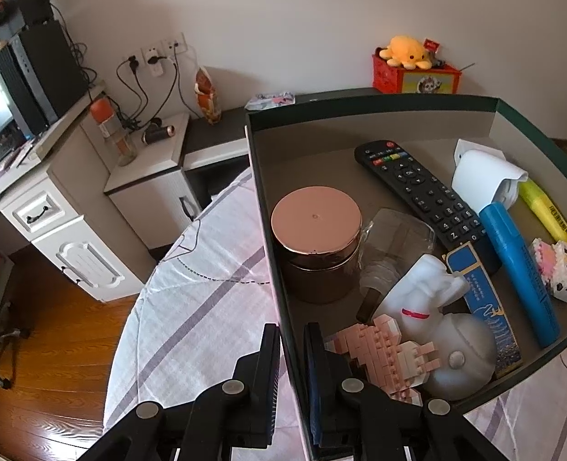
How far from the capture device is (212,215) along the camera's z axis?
8.85 inches

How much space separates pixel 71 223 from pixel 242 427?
89.6 cm

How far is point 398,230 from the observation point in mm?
156

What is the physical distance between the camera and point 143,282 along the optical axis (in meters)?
0.99

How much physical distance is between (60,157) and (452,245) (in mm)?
893

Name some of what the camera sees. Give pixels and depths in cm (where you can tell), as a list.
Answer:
- blue marker [521,274]: 12.4 cm
- open dark green box [554,151]
- pink striped cover [203,315]: 16.6 cm
- yellow highlighter [553,220]
- copper-lidded jar [316,243]: 12.5 cm
- black remote [421,190]: 18.7 cm

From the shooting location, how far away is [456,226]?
6.36 inches

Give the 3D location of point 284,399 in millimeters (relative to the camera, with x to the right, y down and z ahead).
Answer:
(0, 88, 128)

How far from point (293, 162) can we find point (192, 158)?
0.72m

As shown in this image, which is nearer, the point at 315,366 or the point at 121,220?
the point at 315,366

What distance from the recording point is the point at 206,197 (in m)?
0.98

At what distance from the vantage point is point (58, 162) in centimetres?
58.5

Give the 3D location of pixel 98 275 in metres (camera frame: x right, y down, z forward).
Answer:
(-0.707, 0.154, 0.891)

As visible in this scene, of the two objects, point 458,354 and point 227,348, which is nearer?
point 458,354

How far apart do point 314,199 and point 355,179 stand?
3.75 inches

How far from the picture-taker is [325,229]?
129mm

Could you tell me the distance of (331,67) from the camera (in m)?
1.02
